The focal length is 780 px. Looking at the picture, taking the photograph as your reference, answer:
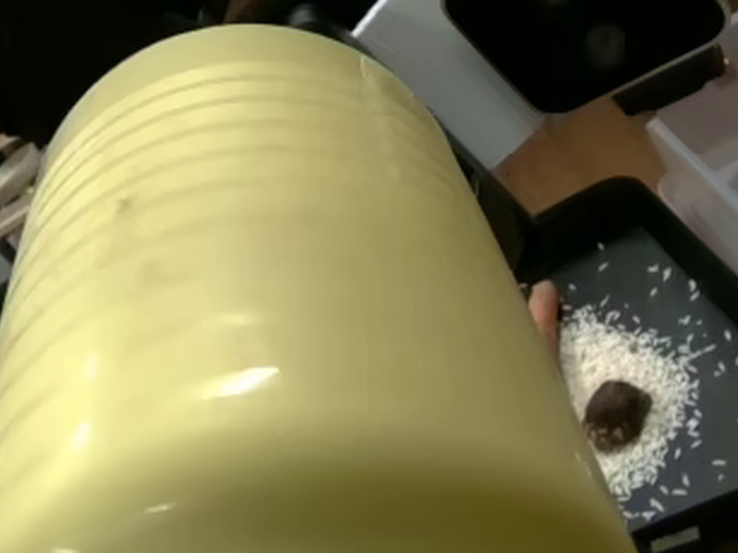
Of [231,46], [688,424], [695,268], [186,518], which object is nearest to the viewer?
[186,518]

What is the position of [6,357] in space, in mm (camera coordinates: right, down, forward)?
(-36, 8, 74)

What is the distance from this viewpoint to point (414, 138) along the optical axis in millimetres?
100

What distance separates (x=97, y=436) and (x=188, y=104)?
47 mm

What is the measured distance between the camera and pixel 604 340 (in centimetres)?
52.3

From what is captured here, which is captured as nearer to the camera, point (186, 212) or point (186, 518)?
point (186, 518)

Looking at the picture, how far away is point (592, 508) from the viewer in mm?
66

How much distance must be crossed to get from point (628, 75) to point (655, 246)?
423 mm

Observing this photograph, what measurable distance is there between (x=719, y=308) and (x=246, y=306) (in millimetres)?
486

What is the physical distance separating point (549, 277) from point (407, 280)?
0.536 m

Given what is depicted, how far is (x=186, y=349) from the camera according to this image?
0.060 meters

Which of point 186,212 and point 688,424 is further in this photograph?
point 688,424

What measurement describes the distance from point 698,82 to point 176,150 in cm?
12.6

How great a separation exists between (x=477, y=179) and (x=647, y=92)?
3.9cm

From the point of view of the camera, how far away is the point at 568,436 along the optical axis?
0.229 feet

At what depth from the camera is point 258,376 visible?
57mm

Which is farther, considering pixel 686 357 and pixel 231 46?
pixel 686 357

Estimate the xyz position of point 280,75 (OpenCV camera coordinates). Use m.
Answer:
(-0.011, -0.025, 0.097)

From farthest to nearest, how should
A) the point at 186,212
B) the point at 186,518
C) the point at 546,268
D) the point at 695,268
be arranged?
the point at 546,268
the point at 695,268
the point at 186,212
the point at 186,518

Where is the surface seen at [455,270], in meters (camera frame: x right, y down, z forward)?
(0.008, -0.001, 0.079)

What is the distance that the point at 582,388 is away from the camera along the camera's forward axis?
50.0 cm

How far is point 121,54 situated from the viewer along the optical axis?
0.739 feet

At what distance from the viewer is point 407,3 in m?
0.169
